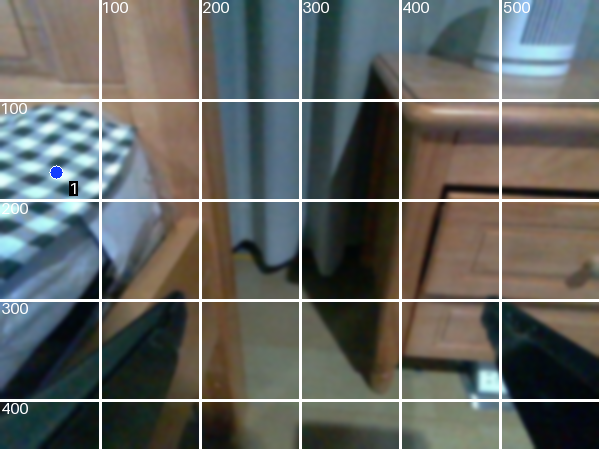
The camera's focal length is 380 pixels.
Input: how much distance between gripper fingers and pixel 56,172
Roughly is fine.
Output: Around 22 cm, I'd say.
